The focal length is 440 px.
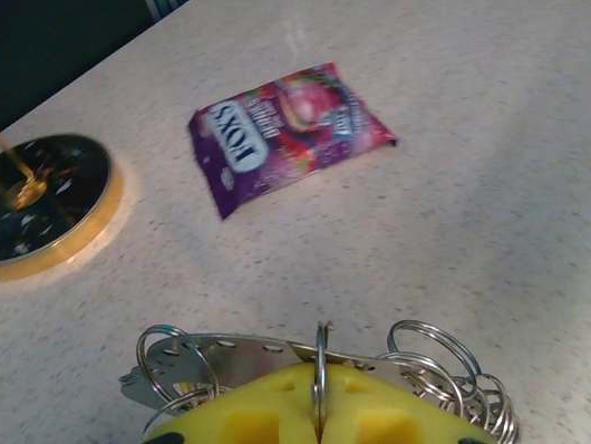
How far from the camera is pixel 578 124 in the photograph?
368 mm

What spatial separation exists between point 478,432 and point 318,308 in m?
0.235

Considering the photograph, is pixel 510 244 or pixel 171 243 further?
pixel 171 243

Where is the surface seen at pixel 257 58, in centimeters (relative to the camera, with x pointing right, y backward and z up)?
(-4.4, -50.7, 18.9)

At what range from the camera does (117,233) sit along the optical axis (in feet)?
1.207

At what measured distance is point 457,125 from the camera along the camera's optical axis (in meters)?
0.389

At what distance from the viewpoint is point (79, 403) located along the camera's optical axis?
28.1 cm

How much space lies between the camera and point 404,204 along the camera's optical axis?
1.119 feet

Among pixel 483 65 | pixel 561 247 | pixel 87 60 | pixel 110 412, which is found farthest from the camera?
pixel 87 60

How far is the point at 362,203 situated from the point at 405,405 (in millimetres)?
283

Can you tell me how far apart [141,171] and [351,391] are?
0.378 meters

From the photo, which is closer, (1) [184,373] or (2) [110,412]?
(1) [184,373]

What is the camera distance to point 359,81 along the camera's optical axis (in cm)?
45.1

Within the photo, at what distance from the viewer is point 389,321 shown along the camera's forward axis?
11.10 inches

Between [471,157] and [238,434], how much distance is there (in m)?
0.342

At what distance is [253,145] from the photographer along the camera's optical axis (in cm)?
36.9

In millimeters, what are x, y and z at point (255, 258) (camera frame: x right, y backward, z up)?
(-30, -331, -28)

